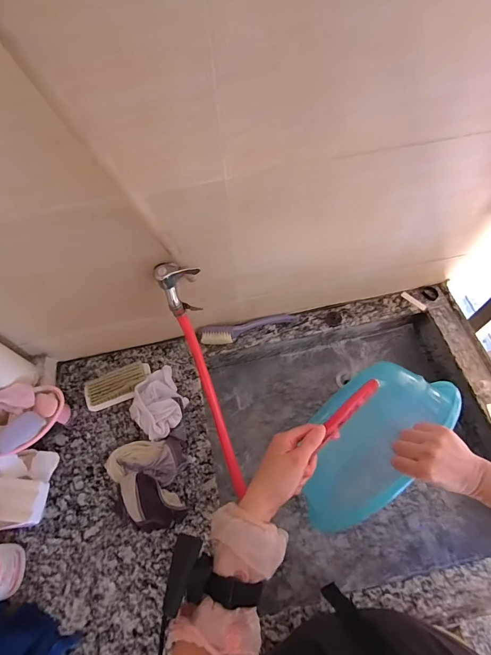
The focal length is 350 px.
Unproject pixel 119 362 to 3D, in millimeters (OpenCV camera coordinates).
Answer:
(-280, 77, 789)

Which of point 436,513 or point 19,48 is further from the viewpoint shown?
point 436,513

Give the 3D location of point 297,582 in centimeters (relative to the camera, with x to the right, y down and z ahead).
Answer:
(10.6, 51.7, 71.9)

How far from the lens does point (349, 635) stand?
1.353 ft

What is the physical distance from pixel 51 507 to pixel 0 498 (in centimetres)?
8.6

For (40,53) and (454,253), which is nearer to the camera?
(40,53)

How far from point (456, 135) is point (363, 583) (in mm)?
818

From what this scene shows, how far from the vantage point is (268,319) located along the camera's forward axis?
805 mm

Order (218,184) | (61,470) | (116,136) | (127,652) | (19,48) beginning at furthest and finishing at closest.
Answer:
1. (61,470)
2. (127,652)
3. (218,184)
4. (116,136)
5. (19,48)

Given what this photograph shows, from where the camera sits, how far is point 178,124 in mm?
377

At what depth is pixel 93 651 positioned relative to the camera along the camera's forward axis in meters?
0.55

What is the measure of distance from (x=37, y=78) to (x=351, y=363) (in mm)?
833

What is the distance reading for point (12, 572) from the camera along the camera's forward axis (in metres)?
0.57

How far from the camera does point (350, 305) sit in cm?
83.4

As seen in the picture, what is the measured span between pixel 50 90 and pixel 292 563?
85.1 cm

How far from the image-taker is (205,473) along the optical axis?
0.67m

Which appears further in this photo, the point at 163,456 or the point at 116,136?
the point at 163,456

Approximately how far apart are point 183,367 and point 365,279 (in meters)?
0.45

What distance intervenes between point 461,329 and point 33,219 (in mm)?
906

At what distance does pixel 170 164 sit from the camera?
1.324 feet

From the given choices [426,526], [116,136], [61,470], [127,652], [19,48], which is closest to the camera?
[19,48]

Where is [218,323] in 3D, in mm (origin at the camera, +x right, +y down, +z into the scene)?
(-58, -9, 770)

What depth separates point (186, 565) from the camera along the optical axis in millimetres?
386
